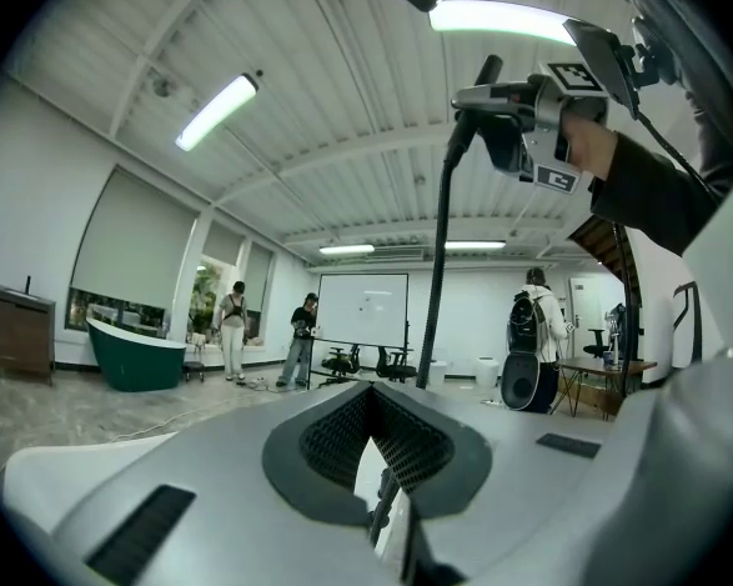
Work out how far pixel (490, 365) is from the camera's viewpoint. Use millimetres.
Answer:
About 2968 millimetres.
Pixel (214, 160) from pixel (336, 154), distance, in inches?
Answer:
About 66.3 inches.
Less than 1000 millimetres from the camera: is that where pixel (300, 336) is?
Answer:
No.
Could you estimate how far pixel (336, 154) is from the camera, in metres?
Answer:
About 1.612 metres.
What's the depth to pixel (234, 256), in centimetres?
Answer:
About 306.8 centimetres.
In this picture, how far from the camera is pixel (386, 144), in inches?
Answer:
About 57.3 inches.
